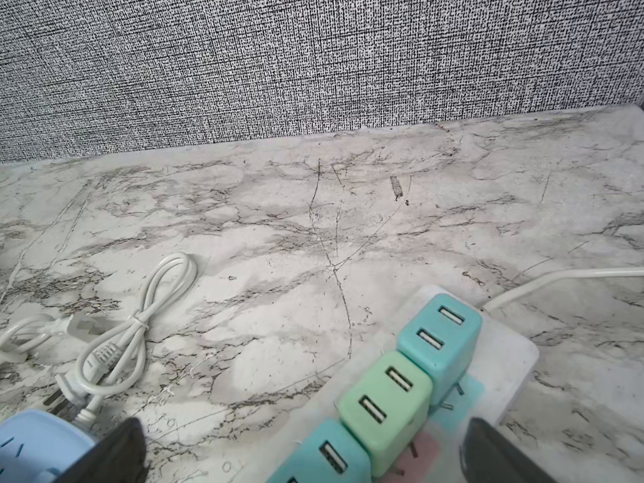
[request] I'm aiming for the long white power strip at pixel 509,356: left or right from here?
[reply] right
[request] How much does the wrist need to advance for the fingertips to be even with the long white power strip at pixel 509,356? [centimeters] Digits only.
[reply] 8.5
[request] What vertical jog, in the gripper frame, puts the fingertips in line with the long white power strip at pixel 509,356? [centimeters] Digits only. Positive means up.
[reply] -4.8
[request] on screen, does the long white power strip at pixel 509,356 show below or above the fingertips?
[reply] above
